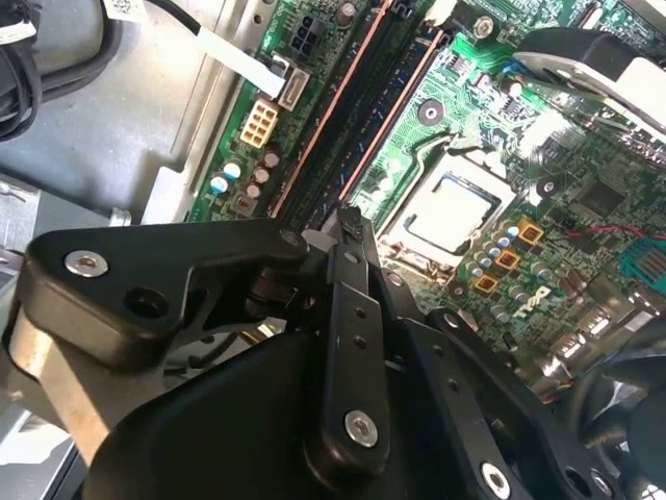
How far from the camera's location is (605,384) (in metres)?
0.20

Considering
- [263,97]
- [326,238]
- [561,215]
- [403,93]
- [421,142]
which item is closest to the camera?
[326,238]

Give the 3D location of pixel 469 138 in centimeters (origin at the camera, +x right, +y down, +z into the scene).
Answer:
(6.6, -5.3, 19.6)

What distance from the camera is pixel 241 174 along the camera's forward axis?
0.20 metres

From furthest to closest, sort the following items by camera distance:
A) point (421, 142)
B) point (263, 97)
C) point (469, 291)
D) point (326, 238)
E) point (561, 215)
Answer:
1. point (469, 291)
2. point (561, 215)
3. point (421, 142)
4. point (263, 97)
5. point (326, 238)

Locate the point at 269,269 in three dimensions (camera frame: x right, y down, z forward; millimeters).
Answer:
(-16, 5, 104)

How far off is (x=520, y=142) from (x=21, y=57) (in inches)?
8.62

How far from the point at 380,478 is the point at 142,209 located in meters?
0.21

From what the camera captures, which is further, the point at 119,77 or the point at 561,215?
the point at 561,215

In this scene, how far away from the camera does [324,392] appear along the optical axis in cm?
6.7

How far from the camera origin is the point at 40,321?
0.07m

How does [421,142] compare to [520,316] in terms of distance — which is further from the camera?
[520,316]

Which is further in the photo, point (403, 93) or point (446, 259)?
point (446, 259)

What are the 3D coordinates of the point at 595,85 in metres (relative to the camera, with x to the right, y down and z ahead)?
(0.080, -0.049, 0.123)

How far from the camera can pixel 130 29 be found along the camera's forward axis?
0.604 ft

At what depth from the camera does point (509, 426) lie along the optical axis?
9.2cm

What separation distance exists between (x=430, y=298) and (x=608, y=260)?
4.09 inches

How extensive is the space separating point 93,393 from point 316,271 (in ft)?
0.21

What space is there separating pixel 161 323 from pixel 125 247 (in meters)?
0.02

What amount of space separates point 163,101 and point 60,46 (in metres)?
0.05

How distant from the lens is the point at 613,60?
117 mm

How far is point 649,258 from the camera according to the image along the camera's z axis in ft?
0.72

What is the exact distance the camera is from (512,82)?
0.18 m
